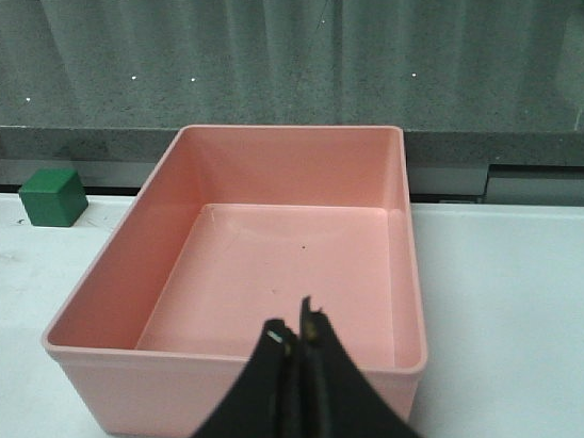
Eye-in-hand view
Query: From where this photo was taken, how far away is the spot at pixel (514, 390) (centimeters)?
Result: 40.4 cm
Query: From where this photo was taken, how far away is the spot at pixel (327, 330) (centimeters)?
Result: 10.5 cm
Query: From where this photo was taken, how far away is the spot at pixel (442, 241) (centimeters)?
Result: 55.4 cm
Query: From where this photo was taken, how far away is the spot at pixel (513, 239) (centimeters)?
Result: 55.2 cm
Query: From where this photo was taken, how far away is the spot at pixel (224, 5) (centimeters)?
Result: 104.4 cm
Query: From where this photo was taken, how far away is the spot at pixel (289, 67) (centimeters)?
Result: 74.2 cm
